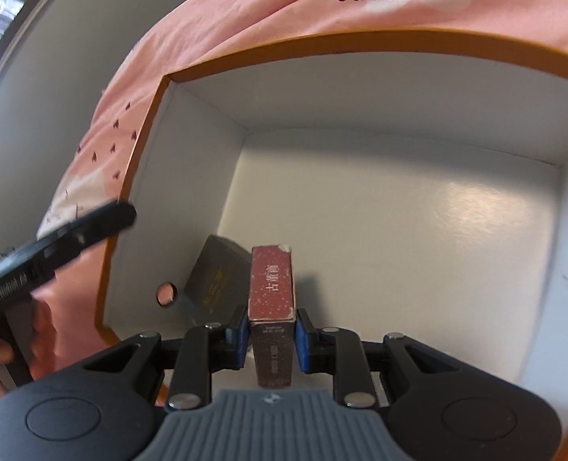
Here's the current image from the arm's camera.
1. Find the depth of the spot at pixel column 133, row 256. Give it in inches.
From the viewpoint of this photo, the spot at pixel column 133, row 256 is 8.6 inches away.
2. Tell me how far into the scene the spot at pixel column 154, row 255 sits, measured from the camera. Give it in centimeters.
Seen from the camera, the spot at pixel column 154, row 255 lies at a depth of 23.4 centimeters.
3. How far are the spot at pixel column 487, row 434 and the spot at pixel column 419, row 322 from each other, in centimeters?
The spot at pixel column 487, row 434 and the spot at pixel column 419, row 322 are 15.1 centimeters apart.
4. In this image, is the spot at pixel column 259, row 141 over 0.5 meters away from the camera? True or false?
False.
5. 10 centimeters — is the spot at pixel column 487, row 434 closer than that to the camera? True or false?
True.
